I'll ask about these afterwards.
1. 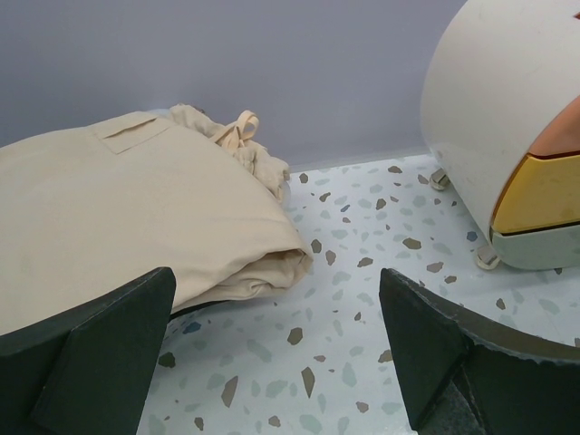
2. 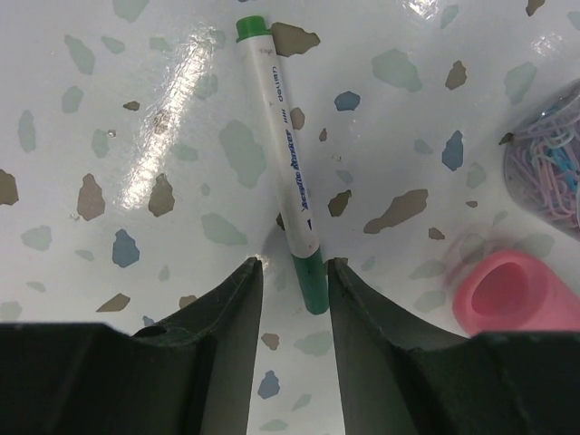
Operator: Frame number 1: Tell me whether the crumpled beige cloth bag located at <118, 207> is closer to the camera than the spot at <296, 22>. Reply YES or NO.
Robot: YES
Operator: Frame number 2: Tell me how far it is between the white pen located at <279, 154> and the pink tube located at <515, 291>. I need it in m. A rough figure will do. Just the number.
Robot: 0.11
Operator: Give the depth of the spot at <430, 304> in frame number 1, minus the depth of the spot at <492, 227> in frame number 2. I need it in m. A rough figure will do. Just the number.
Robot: -0.06
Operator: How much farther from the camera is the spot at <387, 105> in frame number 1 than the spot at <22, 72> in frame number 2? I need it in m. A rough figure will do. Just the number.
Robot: 0.36
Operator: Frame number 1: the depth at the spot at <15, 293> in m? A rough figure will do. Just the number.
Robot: 0.23
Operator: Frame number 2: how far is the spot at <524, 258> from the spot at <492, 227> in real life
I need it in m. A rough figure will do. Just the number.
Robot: 0.02
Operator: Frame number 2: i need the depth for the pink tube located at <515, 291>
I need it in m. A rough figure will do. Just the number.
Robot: 0.14
